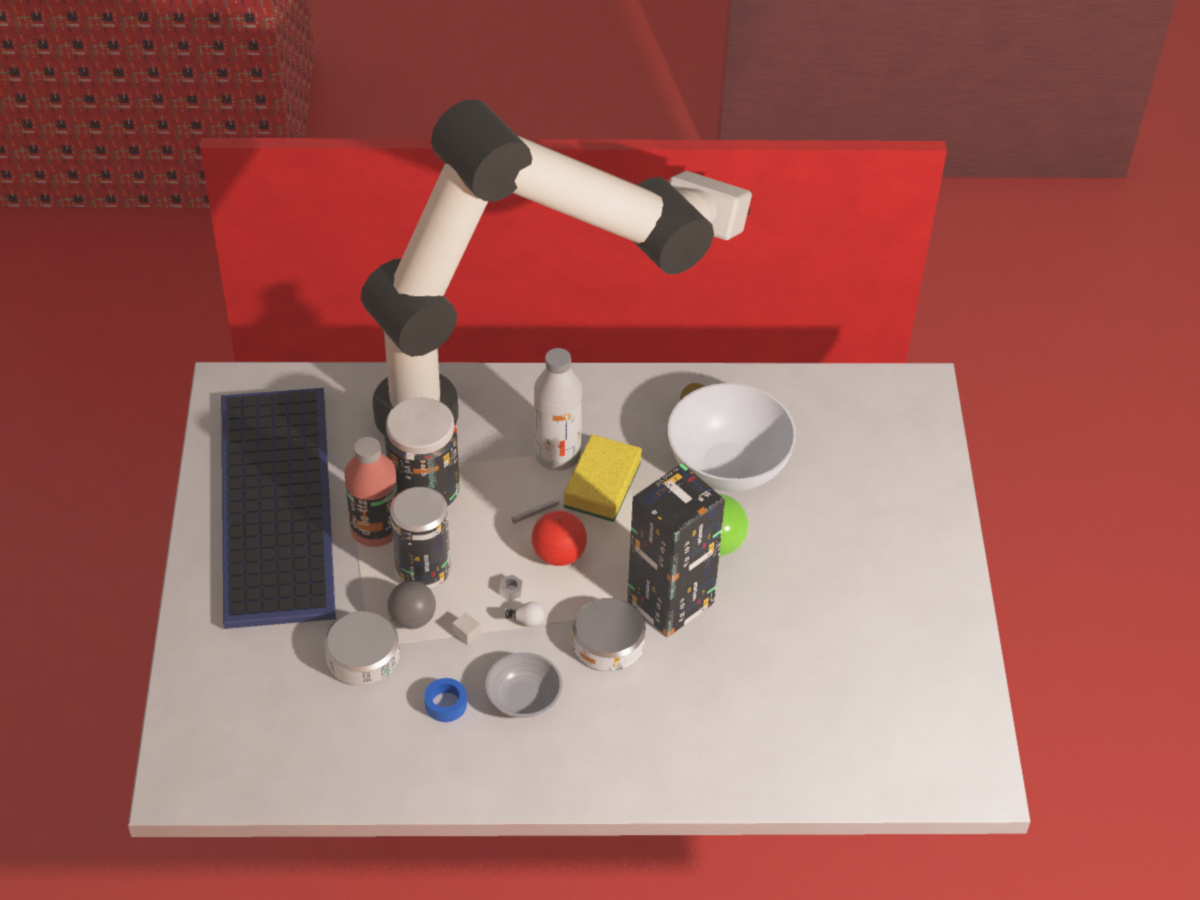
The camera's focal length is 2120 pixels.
### From the camera's point of view, which is nearer: the keyboard at pixel (276, 509) or the spot at pixel (766, 51)?
keyboard at pixel (276, 509)

### Work out which of the spot at pixel (1114, 647) and the can at pixel (421, 536) is closer to the camera.
can at pixel (421, 536)

### Looking at this photo, is the spot at pixel (556, 866) or the ball at pixel (411, 604) farther from where the picture was taken?
spot at pixel (556, 866)

